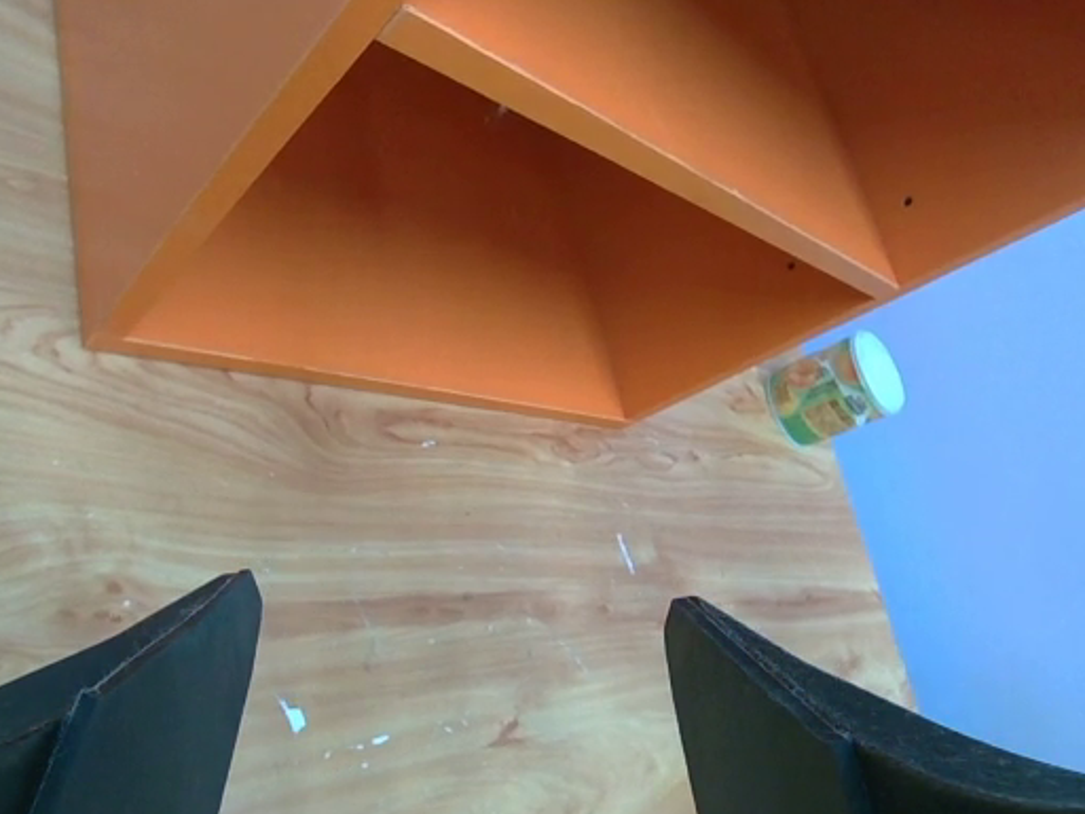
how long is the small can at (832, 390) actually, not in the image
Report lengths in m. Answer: 0.106 m, roughly.
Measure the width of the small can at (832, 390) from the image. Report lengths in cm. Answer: My estimate is 7.0 cm.
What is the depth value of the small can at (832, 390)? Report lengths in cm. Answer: About 68.7 cm from the camera.
